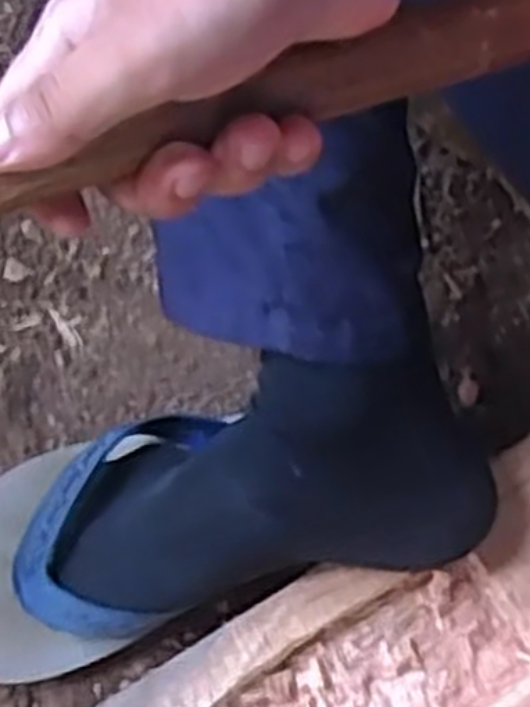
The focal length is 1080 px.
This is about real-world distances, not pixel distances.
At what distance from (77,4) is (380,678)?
1.199 ft

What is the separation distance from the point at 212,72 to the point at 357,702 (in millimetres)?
355

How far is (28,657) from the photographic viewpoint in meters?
0.545

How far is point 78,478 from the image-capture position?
0.535m

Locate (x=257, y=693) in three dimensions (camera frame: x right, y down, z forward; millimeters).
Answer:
(-4, 156, 532)

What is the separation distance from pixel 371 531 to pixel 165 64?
0.276 m

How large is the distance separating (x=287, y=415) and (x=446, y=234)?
17.4cm

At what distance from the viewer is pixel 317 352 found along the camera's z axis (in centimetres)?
45.3

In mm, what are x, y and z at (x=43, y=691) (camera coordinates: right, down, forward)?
(-112, 167, 567)

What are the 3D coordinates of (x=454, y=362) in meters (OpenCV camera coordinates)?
(0.100, 0.003, 0.584)

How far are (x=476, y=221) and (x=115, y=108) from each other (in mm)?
350

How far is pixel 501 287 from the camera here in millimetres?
581

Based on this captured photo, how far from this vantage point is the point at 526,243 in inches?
22.67

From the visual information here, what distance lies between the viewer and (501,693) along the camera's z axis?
0.530 m

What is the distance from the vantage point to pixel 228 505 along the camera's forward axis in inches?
18.94

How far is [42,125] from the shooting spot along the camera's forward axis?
26.7 cm

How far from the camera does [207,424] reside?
570mm
